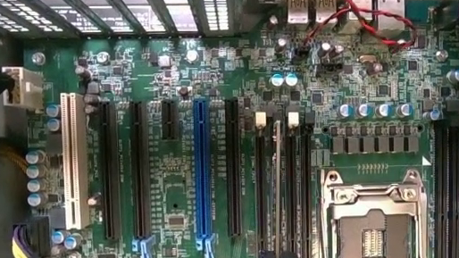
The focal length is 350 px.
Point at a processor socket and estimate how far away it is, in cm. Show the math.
Pixel: (373, 236)
Edge pixels: (330, 237), (426, 236)
Size in the image = √((426 - 330)² + (237 - 236)²) = 96 px
Actual size ≈ 6.9 cm
Distance from the camera = focal length · actual size / size in the image = 350 · 6.9 / 96 = 25.2 cm
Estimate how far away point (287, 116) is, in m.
0.232
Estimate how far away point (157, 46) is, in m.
0.233
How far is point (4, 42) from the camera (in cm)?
22.0
